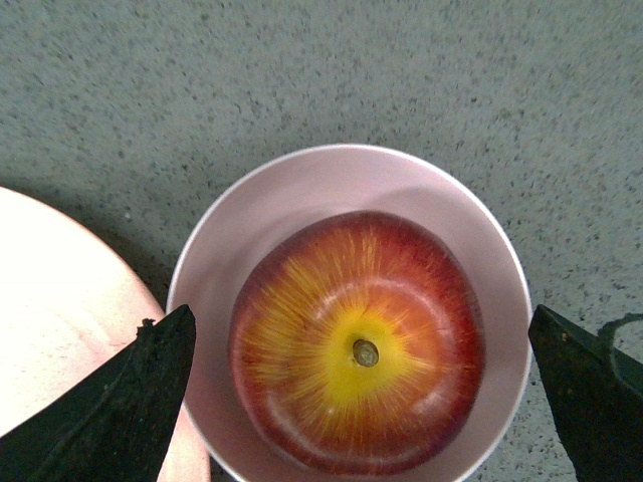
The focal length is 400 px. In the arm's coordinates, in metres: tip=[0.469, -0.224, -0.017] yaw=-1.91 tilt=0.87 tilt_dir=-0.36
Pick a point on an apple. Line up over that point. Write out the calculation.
Apple: pixel (356, 343)
Going straight down, the gripper lands at: (361, 320)
Error right in the picture ≈ -0.001 m
Error up in the picture ≈ -0.006 m
Picture right, in the arm's axes = (cos(yaw), sin(yaw)) = (cos(-1.91), sin(-1.91)) = (-0.333, -0.943)
Picture up, in the arm's axes = (-sin(yaw), cos(yaw)) = (0.943, -0.333)
Move = error right * picture right + error up * picture up = -0.001 * (-0.333, -0.943) + (-0.006) * (0.943, -0.333) = (-0.005, 0.003) m
New position = tip + move = (0.469, -0.224) + (-0.005, 0.003) = (0.464, -0.221) m
Distance to move = sqrt((-0.005)^2 + 0.003^2) = 0.006 m
Lined up to begin with (within 0.02 m)? 0.006 < 0.02, so yes
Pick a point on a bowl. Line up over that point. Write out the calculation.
Bowl: pixel (311, 185)
Going straight down, the gripper lands at: (361, 320)
Error right in the picture ≈ -0.013 m
Error up in the picture ≈ 0.056 m
Picture right, in the arm's axes = (cos(yaw), sin(yaw)) = (cos(-1.91), sin(-1.91)) = (-0.333, -0.943)
Picture up, in the arm's axes = (-sin(yaw), cos(yaw)) = (0.943, -0.333)
Move = error right * picture right + error up * picture up = -0.013 * (-0.333, -0.943) + 0.056 * (0.943, -0.333) = (0.057, -0.006) m
New position = tip + move = (0.469, -0.224) + (0.057, -0.006) = (0.526, -0.230) m
Distance to move = sqrt(0.057^2 + (-0.006)^2) = 0.057 m
Lined up to begin with (within 0.02 m)? 0.057 >= 0.02, so no
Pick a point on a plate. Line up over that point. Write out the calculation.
Plate: pixel (74, 303)
Going straight down, the gripper lands at: (361, 320)
Error right in the picture ≈ -0.106 m
Error up in the picture ≈ 0.014 m
Picture right, in the arm's axes = (cos(yaw), sin(yaw)) = (cos(-1.91), sin(-1.91)) = (-0.333, -0.943)
Picture up, in the arm's axes = (-sin(yaw), cos(yaw)) = (0.943, -0.333)
Move = error right * picture right + error up * picture up = -0.106 * (-0.333, -0.943) + 0.014 * (0.943, -0.333) = (0.049, 0.095) m
New position = tip + move = (0.469, -0.224) + (0.049, 0.095) = (0.518, -0.129) m
Distance to move = sqrt(0.049^2 + 0.095^2) = 0.107 m
Lined up to begin with (within 0.02 m)? 0.107 >= 0.02, so no
